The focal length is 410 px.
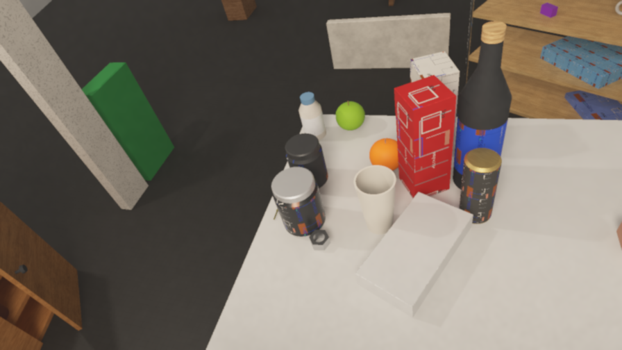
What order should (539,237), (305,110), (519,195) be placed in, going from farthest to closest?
1. (305,110)
2. (519,195)
3. (539,237)

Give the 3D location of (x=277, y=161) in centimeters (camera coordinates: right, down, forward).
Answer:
(-15.7, -6.3, 190.4)

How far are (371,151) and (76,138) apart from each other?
4.195 ft

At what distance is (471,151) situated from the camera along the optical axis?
0.63m

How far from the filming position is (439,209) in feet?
2.25

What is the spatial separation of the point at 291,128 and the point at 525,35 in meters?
1.16

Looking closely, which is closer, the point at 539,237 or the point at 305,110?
the point at 539,237

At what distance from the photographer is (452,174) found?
0.78 metres

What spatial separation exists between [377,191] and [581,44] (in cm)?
144.6

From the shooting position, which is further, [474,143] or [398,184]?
[398,184]

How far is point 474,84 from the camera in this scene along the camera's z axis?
1.984 feet

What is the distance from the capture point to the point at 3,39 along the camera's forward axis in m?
1.29

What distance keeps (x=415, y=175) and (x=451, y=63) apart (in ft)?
0.68

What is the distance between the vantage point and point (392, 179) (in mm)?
660

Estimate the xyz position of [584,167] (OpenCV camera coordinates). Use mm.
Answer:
(492, -13, 731)

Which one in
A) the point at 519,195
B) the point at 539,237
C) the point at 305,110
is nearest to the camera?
the point at 539,237

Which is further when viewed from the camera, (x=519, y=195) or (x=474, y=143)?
(x=519, y=195)

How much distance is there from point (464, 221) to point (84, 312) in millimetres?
1462

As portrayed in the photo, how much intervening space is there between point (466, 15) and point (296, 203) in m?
2.32

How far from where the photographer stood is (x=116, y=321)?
1467mm

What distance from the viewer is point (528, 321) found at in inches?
22.34

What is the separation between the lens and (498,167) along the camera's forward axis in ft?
1.97

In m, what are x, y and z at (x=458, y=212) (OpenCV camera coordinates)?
(0.244, 0.062, 0.674)
